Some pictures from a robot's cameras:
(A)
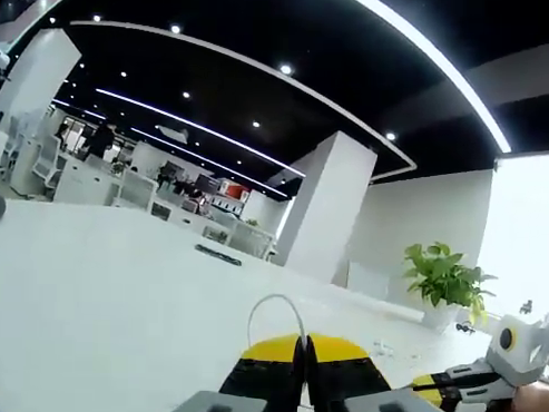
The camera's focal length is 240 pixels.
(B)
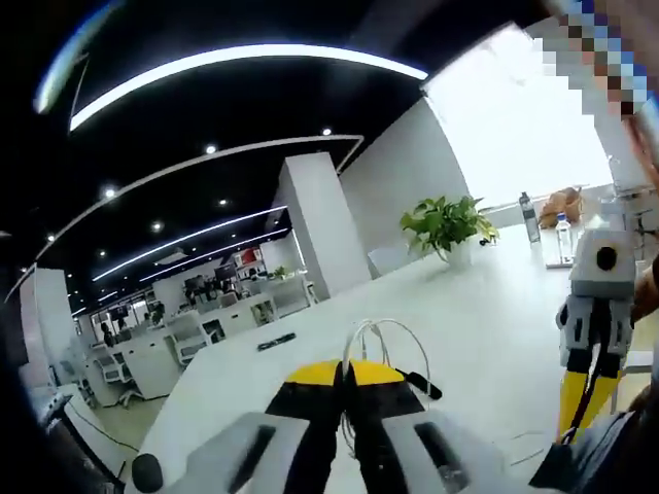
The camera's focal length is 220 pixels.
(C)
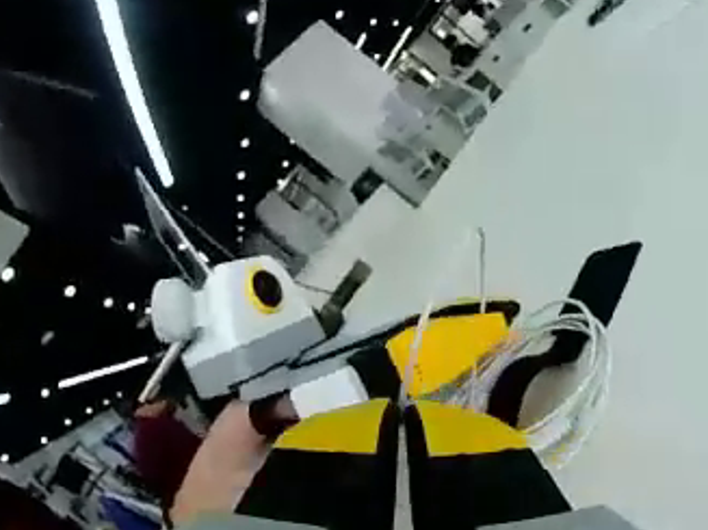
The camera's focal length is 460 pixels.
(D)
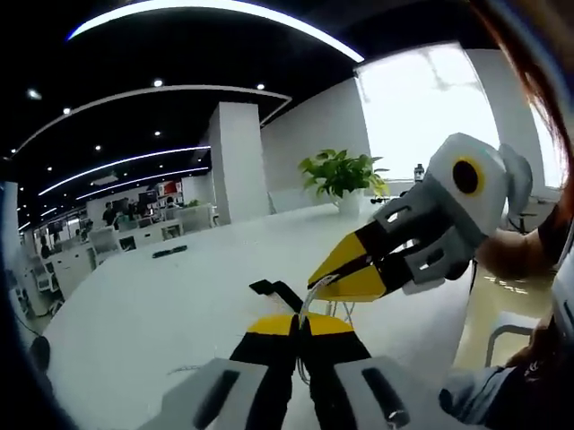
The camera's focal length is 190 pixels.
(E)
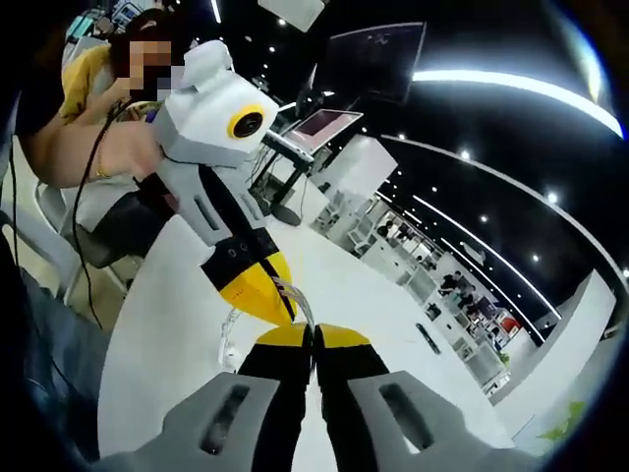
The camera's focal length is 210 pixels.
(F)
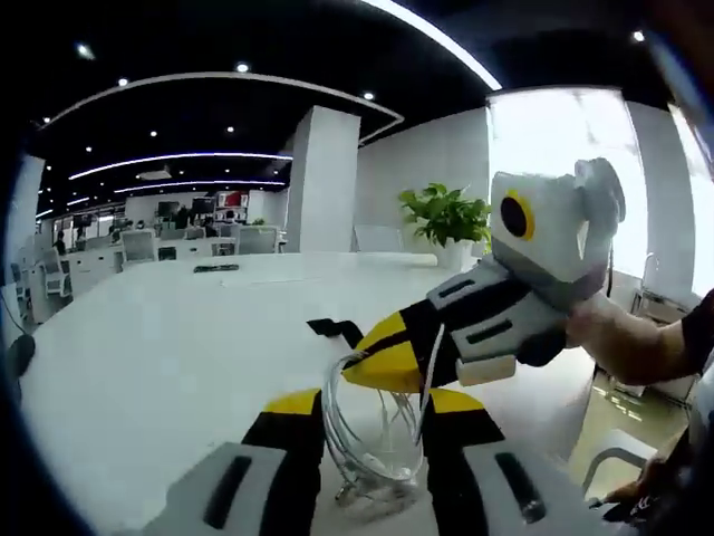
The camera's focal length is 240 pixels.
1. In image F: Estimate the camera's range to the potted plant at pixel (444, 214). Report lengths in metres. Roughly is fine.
0.8 meters.
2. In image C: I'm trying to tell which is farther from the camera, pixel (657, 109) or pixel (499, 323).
Pixel (657, 109).
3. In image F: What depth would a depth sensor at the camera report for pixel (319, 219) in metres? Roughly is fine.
2.8 meters.
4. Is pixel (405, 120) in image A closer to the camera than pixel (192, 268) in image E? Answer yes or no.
No.
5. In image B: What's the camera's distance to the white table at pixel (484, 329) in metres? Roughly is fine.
0.4 meters.
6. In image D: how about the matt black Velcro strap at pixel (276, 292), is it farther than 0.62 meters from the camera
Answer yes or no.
No.
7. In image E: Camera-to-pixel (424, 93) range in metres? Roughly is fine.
2.2 meters.
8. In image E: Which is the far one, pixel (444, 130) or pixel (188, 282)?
Pixel (444, 130).
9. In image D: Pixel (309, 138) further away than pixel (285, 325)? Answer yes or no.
Yes.
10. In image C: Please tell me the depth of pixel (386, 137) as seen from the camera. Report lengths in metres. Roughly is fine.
4.7 meters.
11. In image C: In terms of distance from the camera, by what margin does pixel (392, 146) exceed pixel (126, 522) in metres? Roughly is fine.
3.3 meters.
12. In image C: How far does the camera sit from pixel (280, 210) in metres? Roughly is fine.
5.4 meters.
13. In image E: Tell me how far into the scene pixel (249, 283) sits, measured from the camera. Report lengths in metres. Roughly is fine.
0.1 meters.
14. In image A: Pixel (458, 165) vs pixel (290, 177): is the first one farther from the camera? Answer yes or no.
No.
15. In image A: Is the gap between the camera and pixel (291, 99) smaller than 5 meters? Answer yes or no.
Yes.
